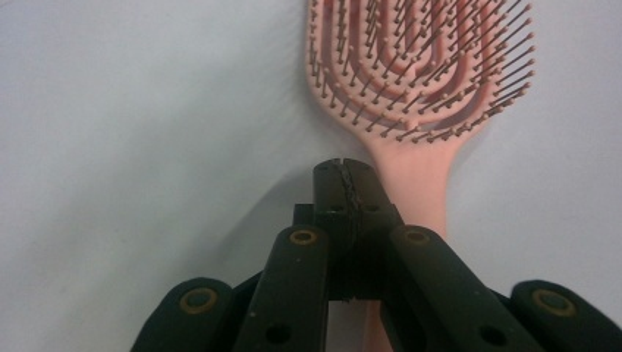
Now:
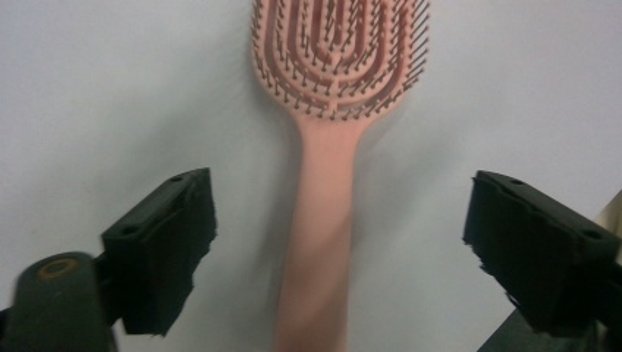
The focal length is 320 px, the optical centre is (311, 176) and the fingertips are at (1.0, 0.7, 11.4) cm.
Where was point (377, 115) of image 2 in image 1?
[469, 133]
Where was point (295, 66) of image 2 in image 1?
[362, 81]
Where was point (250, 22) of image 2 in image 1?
[300, 35]
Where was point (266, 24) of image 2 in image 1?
[321, 35]
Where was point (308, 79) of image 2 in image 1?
[380, 95]
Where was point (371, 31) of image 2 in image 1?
[451, 33]
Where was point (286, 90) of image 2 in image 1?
[354, 110]
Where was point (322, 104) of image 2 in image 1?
[399, 124]
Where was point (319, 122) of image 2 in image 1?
[399, 146]
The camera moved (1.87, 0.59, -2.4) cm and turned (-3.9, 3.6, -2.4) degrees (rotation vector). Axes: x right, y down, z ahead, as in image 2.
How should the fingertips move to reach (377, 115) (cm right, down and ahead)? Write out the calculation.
Same point in image 1: (469, 133)
Lens distortion: small
Without the rotation = (469, 133) rotated by (3.9, -3.6, 2.4) degrees = (448, 118)
Parallax in x = 448 − 377 = 71 px
Pixels from centre = 448 − 311 = 137 px
Depth = (focal length × move right − pixels from centre × move ahead) / parallax = (320 × 1.87 − 137 × (-2.4)) / 71 = (598.4 − (-328.8)) / 71 = 927.2 / 71 = 13.1 cm
Right of the camera = (x − centre x) × depth / focal length = (377 − 311) × 13.1 / 320 = 2.7 cm
Down from the camera = (y − centre y) × depth / focal length = (115 − 176) × 13.1 / 320 = -2.5 cm
From the fingertips = (right, down, depth) − fingertips = (2.7, -2.5, 13.1) − (1.0, 0.7, 11.4) = (1.7, -3.2, 1.7) cm
Between the fingers? no
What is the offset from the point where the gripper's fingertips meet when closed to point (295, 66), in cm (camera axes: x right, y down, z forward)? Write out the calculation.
Same point in image 1: (362, 81)
Lens distortion: small
Without the rotation = (362, 81) rotated by (3.9, -3.6, 2.4) degrees = (347, 60)
Parallax in x = 347 − 295 = 52 px
Pixels from centre = 347 − 311 = 36 px
Depth = (focal length × move right − pixels from centre × move ahead) / parallax = (320 × 1.87 − 36 × (-2.4)) / 52 = (598.4 − (-86.4)) / 52 = 684.8 / 52 = 13.2 cm
Right of the camera = (x − centre x) × depth / focal length = (295 − 311) × 13.2 / 320 = -0.7 cm
Down from the camera = (y − centre y) × depth / focal length = (66 − 176) × 13.2 / 320 = -4.5 cm
From the fingertips = (right, down, depth) − fingertips = (-0.7, -4.5, 13.2) − (1.0, 0.7, 11.4) = (-1.7, -5.2, 1.8) cm
Between the fingers? no
